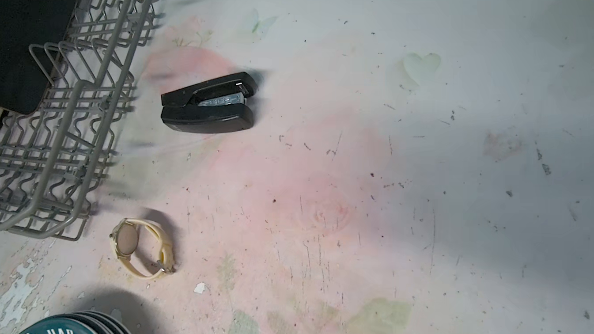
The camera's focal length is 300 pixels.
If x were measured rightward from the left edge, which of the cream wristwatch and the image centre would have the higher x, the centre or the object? The centre
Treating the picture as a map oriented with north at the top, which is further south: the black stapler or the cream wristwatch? The cream wristwatch
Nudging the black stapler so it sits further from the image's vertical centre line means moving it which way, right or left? Left
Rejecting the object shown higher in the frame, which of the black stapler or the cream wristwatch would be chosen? The cream wristwatch
